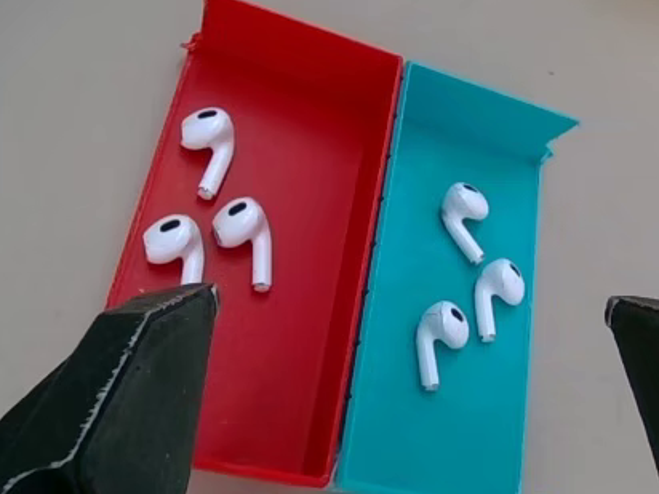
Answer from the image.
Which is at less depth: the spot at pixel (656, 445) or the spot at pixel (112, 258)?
spot at pixel (656, 445)
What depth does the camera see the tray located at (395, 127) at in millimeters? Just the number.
215
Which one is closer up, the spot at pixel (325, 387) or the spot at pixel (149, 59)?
spot at pixel (325, 387)
